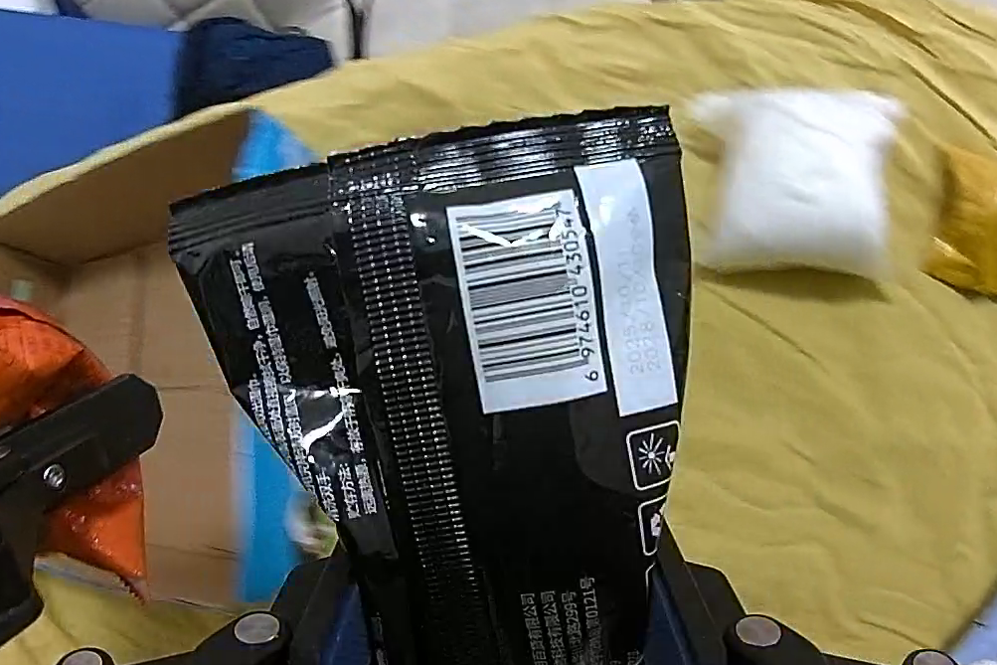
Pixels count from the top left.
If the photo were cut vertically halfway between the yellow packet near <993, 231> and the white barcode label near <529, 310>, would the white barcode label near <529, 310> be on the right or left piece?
left
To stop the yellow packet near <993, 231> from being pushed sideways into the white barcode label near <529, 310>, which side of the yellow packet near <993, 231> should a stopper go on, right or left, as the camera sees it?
left
